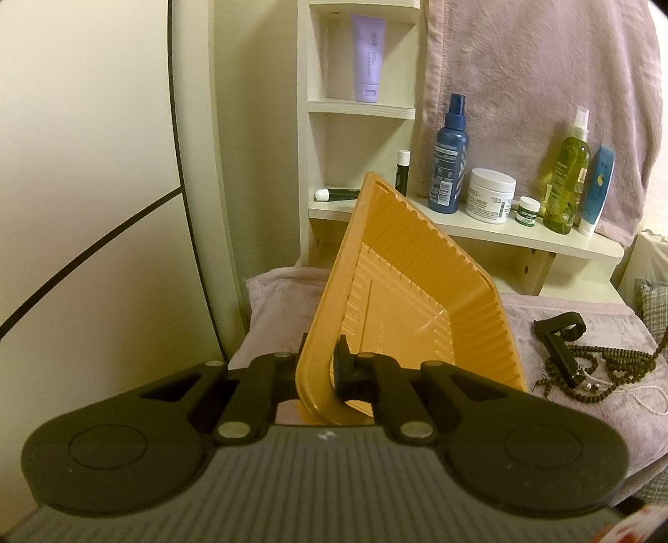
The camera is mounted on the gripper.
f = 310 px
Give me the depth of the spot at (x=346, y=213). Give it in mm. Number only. 377
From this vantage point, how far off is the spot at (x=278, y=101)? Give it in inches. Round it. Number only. 16
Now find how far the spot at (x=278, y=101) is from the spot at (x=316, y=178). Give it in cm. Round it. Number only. 14
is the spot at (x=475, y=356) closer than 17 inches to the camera yes
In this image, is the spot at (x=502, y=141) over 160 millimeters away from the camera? yes
